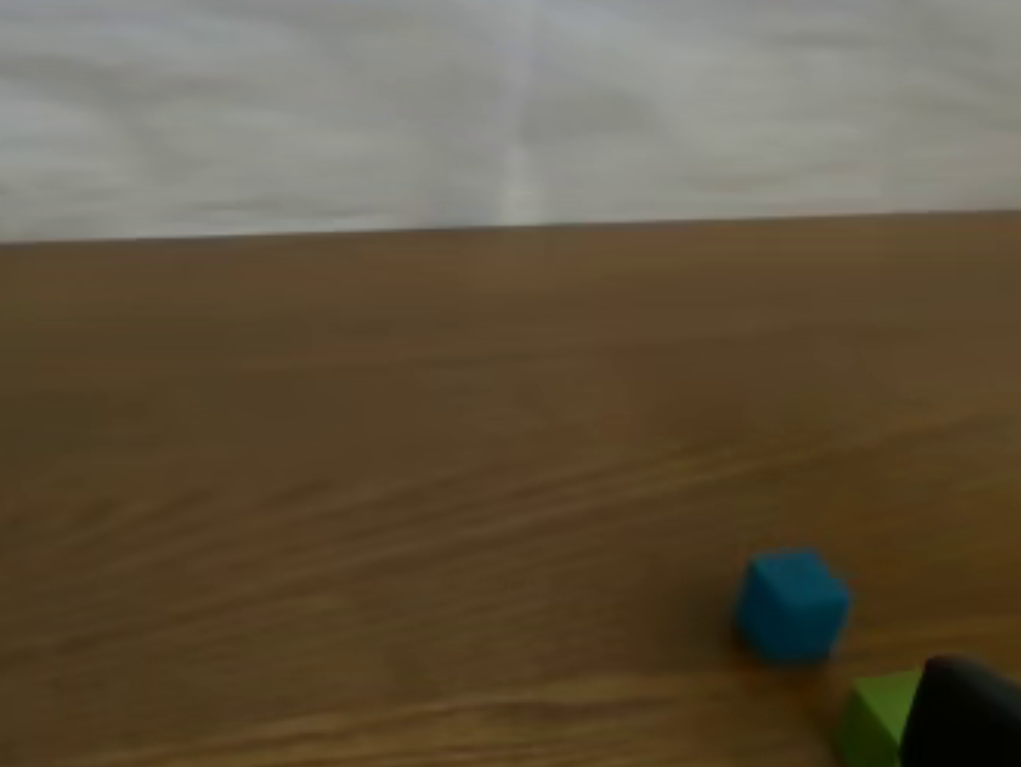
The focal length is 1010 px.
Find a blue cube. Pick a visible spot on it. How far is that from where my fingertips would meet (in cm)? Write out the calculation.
Where the fingertips would meet: at (414, 716), depth ≈ 9.6 cm
Blue cube: at (793, 604), depth ≈ 33.8 cm
Ahead = object depth - fingertip depth = 33.8 - 9.6 = 24.2 cm
Right of the fingertips ≈ 12.9 cm
Down from the fingertips ≈ 5.2 cm
Total distance = sqrt(ahead^2 + right^2 + down^2) = sqrt(24.2^2 + 12.9^2 + 5.2^2) = 27.9 cm
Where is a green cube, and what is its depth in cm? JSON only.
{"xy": [883, 694], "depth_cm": 30.2}
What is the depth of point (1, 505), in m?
0.389
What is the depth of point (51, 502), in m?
0.393
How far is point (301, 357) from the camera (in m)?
0.507
